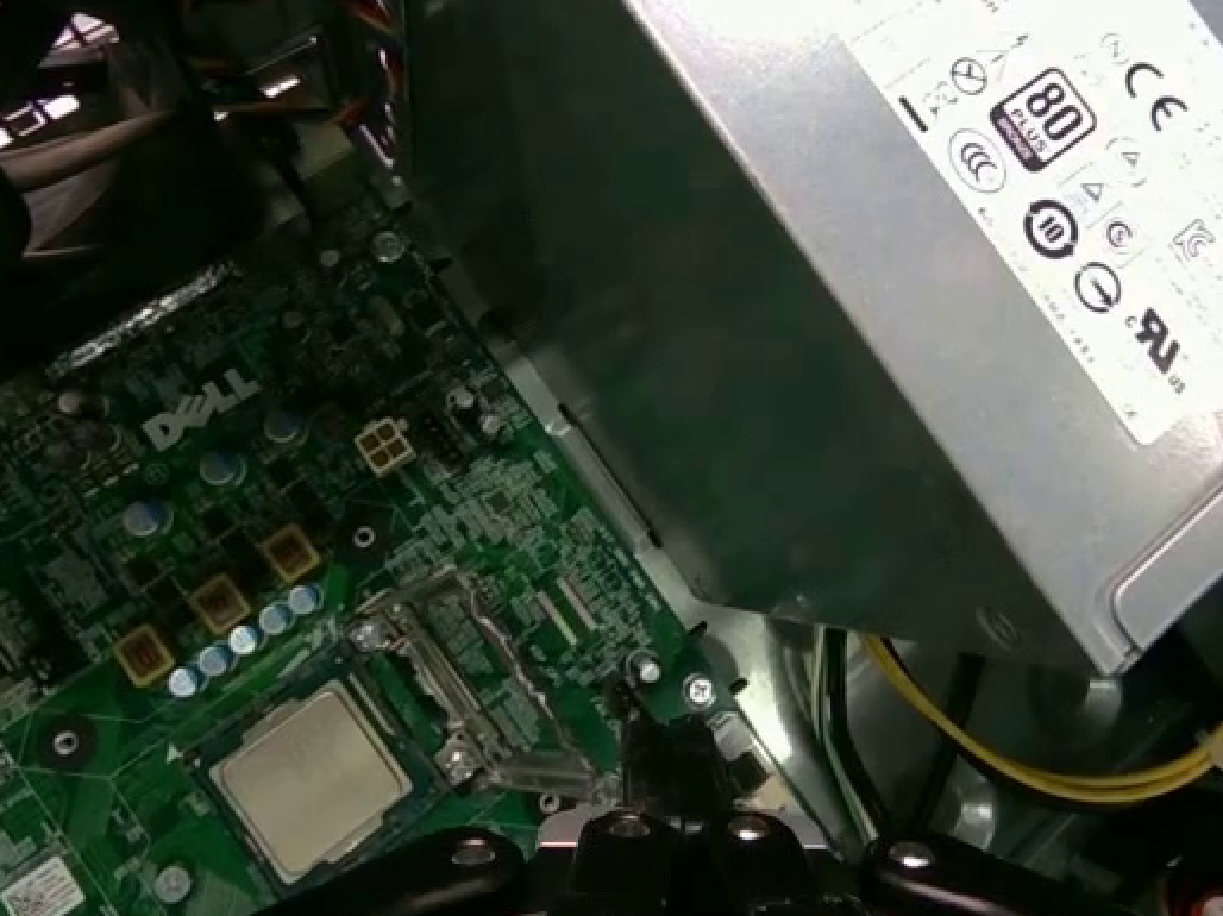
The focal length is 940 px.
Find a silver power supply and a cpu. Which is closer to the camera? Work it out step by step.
Silver power supply: at (924, 165), depth ≈ 10.2 cm
Cpu: at (310, 774), depth ≈ 20.5 cm
Compare the depths: 10.2 < 20.5
Closer: silver power supply
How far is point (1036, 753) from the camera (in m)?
0.253
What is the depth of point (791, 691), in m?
0.242
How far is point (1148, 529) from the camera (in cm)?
10.0
